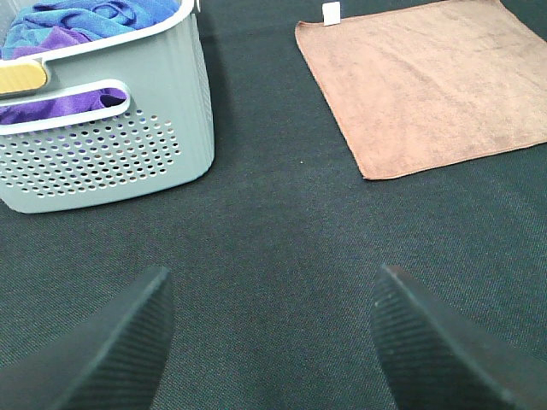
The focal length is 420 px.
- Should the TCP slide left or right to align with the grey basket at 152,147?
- left
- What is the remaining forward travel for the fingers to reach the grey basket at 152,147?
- roughly 11.6 inches
